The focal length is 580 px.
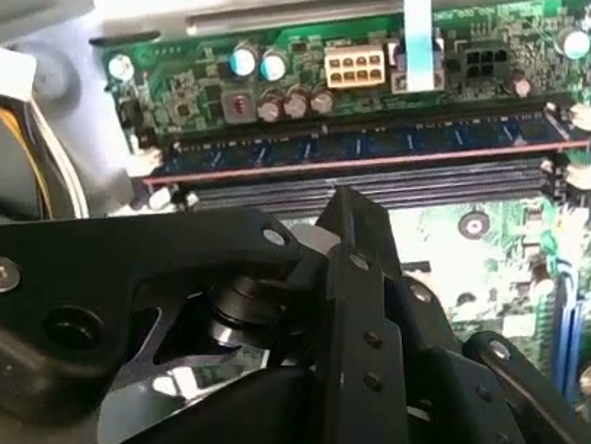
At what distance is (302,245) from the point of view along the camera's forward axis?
0.405 feet

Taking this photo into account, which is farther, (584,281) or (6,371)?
(584,281)

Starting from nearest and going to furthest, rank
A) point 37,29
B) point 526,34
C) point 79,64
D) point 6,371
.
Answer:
point 6,371, point 37,29, point 526,34, point 79,64

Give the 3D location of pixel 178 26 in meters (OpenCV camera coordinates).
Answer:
(-0.040, -0.066, 0.200)

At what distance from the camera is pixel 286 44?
0.627 feet

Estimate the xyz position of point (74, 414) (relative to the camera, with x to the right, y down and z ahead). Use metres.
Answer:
(-0.026, 0.023, 0.070)

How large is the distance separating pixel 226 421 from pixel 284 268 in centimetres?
4.2

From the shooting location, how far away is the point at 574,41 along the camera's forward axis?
0.175 m

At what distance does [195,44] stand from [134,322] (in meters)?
0.127

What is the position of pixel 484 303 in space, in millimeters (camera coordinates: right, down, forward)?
(79, 34, 235)

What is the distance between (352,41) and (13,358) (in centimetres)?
15.3

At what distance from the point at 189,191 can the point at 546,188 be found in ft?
0.421

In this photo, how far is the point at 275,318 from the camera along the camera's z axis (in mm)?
111

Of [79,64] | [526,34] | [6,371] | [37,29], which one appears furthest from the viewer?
[79,64]

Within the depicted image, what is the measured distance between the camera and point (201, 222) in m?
0.105

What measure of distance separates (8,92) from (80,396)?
144mm

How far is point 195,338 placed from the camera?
0.106m

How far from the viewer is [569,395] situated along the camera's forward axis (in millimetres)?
246

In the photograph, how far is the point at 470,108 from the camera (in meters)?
0.195

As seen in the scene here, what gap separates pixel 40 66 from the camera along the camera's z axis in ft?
0.703

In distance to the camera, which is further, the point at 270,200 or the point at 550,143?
the point at 270,200

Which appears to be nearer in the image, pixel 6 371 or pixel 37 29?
pixel 6 371
